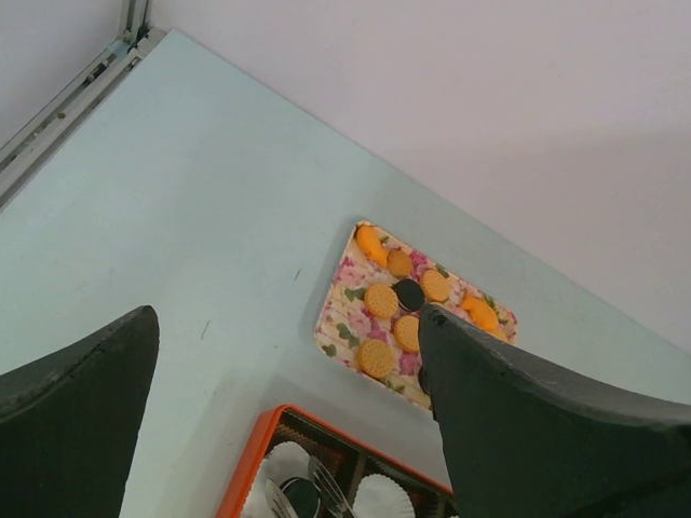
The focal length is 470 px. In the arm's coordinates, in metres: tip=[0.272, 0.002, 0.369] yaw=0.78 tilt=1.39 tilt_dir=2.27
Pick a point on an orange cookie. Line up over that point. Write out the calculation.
Orange cookie: pixel (375, 353)
Spot straight below the gripper: (142, 442)
Error right in the image ≈ 0.262 m
Error up in the image ≈ 0.112 m
Image right, in the arm's axes = (cos(yaw), sin(yaw)) = (cos(0.78), sin(0.78)) = (0.711, 0.703)
Image up, in the arm's axes = (-sin(yaw), cos(yaw)) = (-0.703, 0.711)
Move = error right × image right + error up × image up = 0.262 × (0.711, 0.703) + 0.112 × (-0.703, 0.711) = (0.108, 0.264) m
Target = tip + move = (0.272, 0.002) + (0.108, 0.264) = (0.380, 0.266) m
Distance to move = √(0.108² + 0.264²) = 0.285 m
Lined up before the move (within 0.02 m)? 0.285 ≥ 0.02, so no
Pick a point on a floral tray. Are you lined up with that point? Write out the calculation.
Floral tray: pixel (346, 326)
Spot straight below the gripper: (142, 442)
Error right in the image ≈ 0.228 m
Error up in the image ≈ 0.146 m
Image right, in the arm's axes = (cos(yaw), sin(yaw)) = (cos(0.78), sin(0.78)) = (0.711, 0.703)
Image up, in the arm's axes = (-sin(yaw), cos(yaw)) = (-0.703, 0.711)
Move = error right × image right + error up × image up = 0.228 × (0.711, 0.703) + 0.146 × (-0.703, 0.711) = (0.059, 0.264) m
Target = tip + move = (0.272, 0.002) + (0.059, 0.264) = (0.331, 0.266) m
Distance to move = √(0.059² + 0.264²) = 0.271 m
Lined up (within 0.02 m)? 0.271 ≥ 0.02, so no
